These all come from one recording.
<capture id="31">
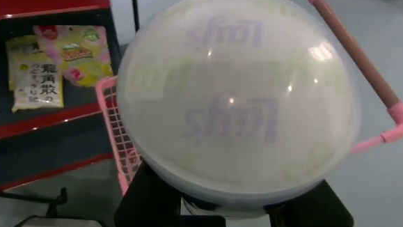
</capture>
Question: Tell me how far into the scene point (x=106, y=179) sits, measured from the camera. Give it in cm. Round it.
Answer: Estimated at 109 centimetres.

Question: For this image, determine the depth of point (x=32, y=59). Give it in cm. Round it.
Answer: Depth: 72 centimetres.

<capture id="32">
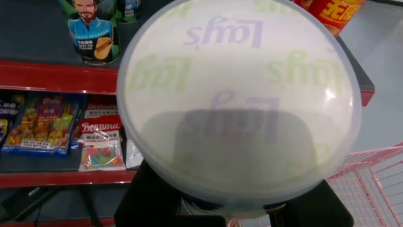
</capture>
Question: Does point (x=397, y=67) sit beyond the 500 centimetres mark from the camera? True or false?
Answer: False.

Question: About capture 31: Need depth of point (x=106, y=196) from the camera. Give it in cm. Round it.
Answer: Close to 107 centimetres.

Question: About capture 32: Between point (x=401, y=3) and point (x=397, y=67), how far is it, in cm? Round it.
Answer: Best guess: 145 centimetres.

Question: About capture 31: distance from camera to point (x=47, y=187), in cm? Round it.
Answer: Roughly 103 centimetres.

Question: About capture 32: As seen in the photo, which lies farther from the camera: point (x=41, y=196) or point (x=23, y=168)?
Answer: Point (x=41, y=196) is the farther one.

